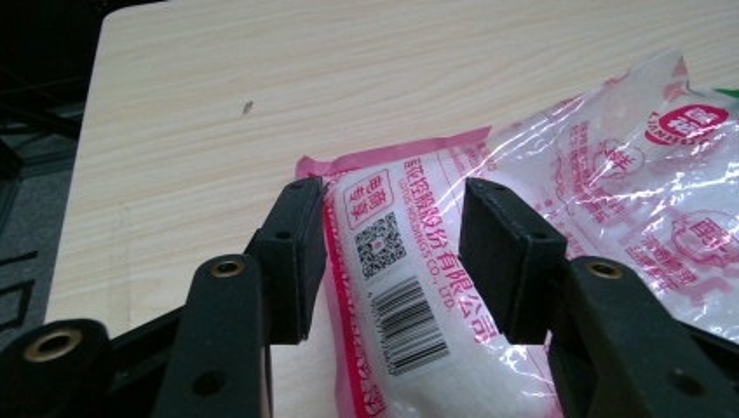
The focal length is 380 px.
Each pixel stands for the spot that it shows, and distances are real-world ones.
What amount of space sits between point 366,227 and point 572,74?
0.231 metres

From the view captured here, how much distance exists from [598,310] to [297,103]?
0.243m

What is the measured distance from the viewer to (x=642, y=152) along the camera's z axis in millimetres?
153

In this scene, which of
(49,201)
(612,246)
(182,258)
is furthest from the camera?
(49,201)

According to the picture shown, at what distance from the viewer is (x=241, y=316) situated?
6.1cm

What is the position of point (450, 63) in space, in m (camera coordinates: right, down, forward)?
(0.064, -0.116, 0.299)

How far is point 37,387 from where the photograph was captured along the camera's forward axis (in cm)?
5.0

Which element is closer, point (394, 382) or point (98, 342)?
point (98, 342)

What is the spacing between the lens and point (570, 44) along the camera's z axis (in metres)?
0.316

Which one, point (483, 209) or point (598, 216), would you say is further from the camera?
point (598, 216)

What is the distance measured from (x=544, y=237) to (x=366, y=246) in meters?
0.084

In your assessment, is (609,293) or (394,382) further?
(394,382)

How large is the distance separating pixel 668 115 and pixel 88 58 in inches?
60.89

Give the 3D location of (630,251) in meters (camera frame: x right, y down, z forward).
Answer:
(0.102, 0.017, 0.147)

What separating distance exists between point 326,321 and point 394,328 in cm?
4.5

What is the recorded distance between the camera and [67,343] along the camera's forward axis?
5.8cm

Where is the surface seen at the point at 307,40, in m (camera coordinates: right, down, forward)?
(-0.053, -0.146, 0.326)

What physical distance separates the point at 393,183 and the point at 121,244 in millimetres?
146

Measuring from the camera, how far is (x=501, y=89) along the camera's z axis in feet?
0.902

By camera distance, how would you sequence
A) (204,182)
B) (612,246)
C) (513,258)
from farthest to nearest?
(204,182)
(612,246)
(513,258)

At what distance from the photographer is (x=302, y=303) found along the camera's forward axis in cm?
8.3

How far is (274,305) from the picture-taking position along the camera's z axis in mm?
81

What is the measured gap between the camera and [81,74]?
1224 millimetres
